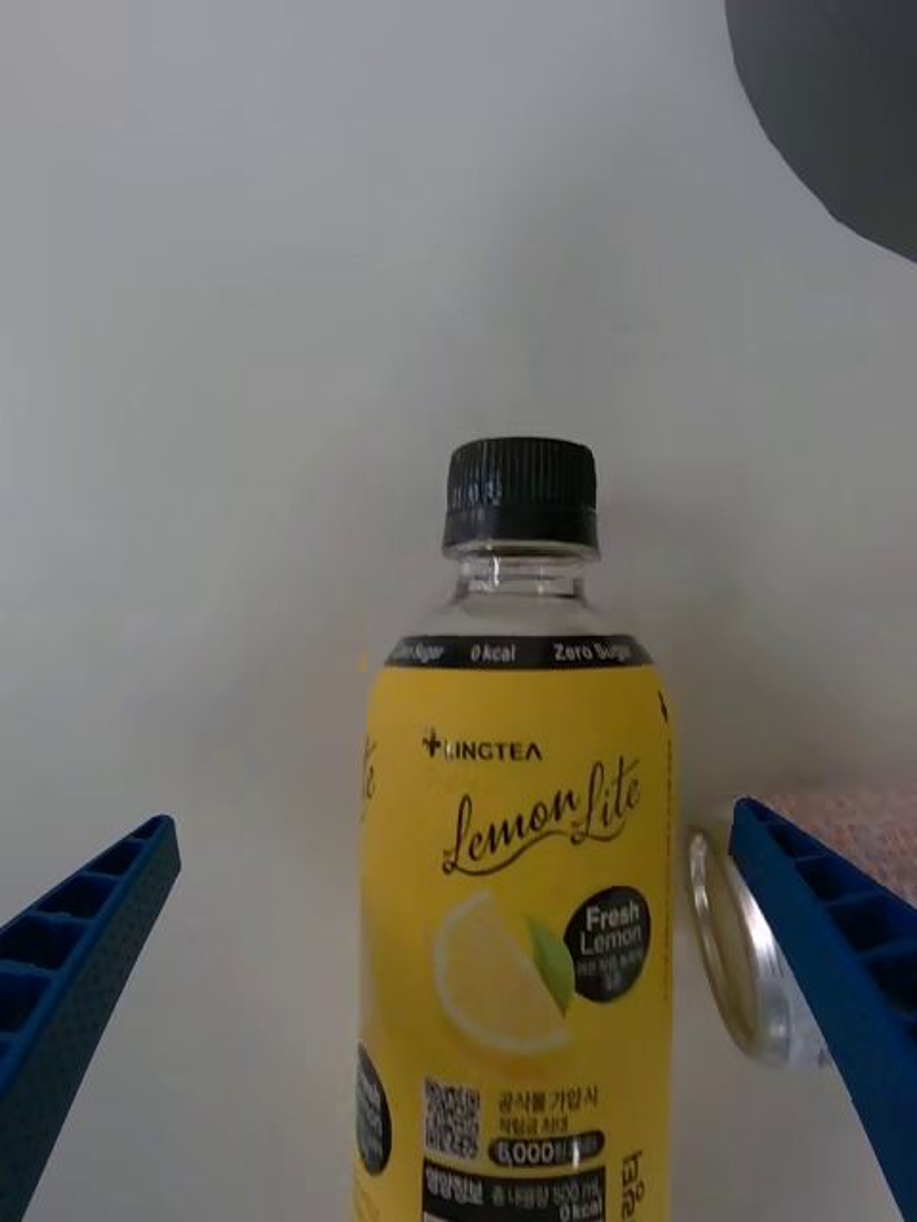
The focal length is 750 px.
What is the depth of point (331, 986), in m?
0.186
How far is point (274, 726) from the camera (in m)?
0.187
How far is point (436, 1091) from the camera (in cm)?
12.6
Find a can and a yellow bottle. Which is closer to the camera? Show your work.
Can: at (734, 955), depth ~ 14.8 cm
Yellow bottle: at (512, 898), depth ~ 12.3 cm
Compare the depths: 12.3 < 14.8
Answer: yellow bottle
